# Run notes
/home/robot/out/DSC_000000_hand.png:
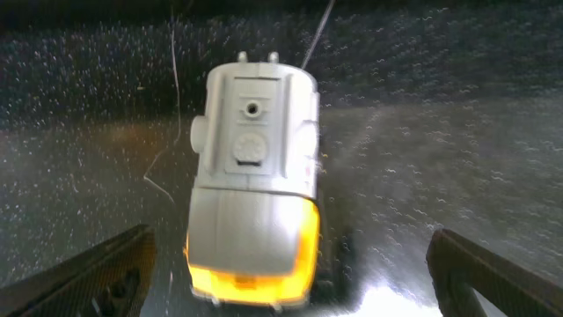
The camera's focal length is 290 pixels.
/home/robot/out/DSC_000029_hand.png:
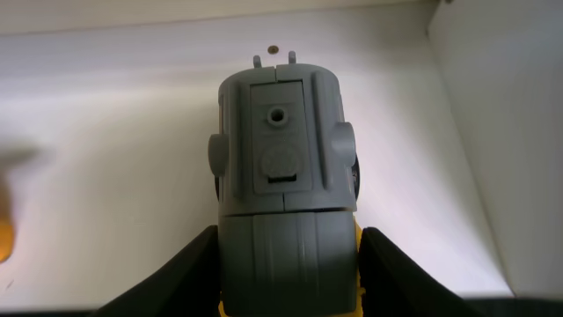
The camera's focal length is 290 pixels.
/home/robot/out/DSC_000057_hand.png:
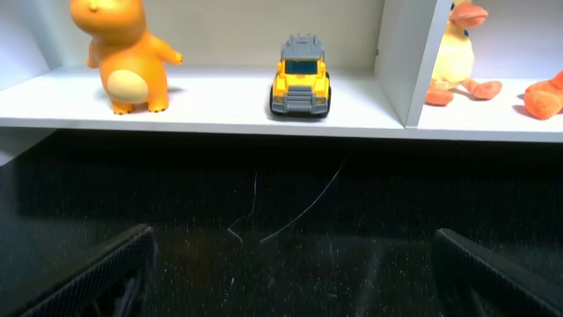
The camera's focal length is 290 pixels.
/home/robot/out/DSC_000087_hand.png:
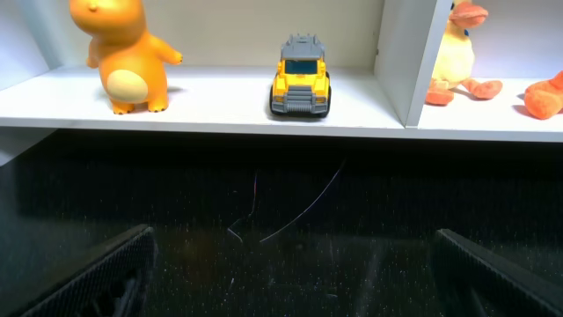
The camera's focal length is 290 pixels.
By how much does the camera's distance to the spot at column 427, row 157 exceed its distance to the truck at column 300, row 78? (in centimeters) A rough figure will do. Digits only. 13
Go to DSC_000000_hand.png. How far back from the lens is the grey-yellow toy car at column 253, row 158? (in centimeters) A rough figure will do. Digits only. 10
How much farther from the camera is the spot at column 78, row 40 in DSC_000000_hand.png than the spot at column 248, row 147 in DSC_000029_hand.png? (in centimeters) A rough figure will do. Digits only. 11
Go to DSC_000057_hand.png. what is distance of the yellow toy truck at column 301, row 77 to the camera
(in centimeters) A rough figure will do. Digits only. 28
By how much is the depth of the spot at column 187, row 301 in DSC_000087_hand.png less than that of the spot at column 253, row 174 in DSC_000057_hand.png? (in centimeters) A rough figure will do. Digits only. 14
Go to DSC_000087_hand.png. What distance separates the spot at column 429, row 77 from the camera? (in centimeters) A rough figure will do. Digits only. 27
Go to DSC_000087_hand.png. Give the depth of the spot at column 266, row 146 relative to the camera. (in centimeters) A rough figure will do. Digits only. 44
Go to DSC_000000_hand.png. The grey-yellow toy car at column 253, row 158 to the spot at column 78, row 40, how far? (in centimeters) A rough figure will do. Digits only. 18
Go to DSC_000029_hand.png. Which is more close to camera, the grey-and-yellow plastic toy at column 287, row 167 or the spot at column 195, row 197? grey-and-yellow plastic toy at column 287, row 167
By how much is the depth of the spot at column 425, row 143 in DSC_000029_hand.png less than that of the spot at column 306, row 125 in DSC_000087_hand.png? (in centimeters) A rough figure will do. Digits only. 13
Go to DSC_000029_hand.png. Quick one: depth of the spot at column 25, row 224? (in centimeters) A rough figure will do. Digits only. 16
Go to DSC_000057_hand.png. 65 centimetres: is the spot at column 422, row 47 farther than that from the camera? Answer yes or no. No.
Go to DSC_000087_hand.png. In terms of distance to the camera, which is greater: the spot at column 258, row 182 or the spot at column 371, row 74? spot at column 371, row 74
